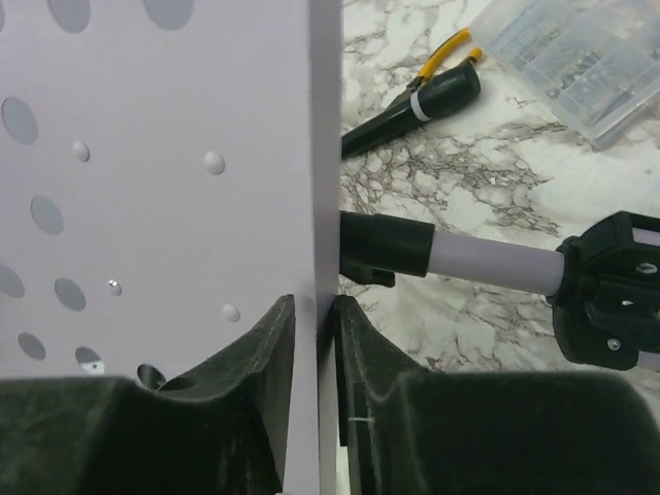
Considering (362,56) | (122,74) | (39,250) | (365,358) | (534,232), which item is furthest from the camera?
(362,56)

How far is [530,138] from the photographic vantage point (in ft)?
1.313

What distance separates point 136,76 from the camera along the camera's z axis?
140mm

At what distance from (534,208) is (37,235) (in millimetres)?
383

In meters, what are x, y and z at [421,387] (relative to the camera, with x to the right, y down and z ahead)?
(0.008, 0.013, 0.039)

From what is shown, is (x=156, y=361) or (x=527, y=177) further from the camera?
(x=527, y=177)

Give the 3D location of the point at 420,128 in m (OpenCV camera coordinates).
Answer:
(0.109, -0.153, 0.506)

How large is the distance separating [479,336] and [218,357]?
1.126 feet

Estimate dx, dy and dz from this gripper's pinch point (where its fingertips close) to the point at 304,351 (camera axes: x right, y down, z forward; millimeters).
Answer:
(-5, 18, 2)

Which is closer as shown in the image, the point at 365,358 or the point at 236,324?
the point at 365,358

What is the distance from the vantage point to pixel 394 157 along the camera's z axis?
20.66 inches

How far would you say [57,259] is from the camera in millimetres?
194

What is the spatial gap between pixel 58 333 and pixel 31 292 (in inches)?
1.00

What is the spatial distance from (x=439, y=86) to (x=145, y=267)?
39.0cm

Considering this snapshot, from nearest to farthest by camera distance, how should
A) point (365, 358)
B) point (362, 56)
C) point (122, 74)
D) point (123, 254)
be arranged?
1. point (365, 358)
2. point (122, 74)
3. point (123, 254)
4. point (362, 56)

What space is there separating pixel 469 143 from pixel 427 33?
0.199 metres

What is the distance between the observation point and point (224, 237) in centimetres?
15.0

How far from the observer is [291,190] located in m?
0.135

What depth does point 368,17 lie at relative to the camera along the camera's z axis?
644 millimetres

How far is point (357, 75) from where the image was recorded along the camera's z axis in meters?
0.623

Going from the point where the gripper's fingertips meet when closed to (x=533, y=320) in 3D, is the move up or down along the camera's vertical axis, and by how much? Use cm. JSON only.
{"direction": "down", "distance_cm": 4.2}

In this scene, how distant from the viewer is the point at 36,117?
0.164 meters

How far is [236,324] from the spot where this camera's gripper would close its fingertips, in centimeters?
3.8

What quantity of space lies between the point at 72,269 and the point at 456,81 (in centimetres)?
40.5

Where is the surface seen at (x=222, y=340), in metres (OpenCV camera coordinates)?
(-0.047, 0.039, 0.172)

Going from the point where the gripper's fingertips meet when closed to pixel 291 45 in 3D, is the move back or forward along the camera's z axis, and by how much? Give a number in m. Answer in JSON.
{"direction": "back", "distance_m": 0.031}
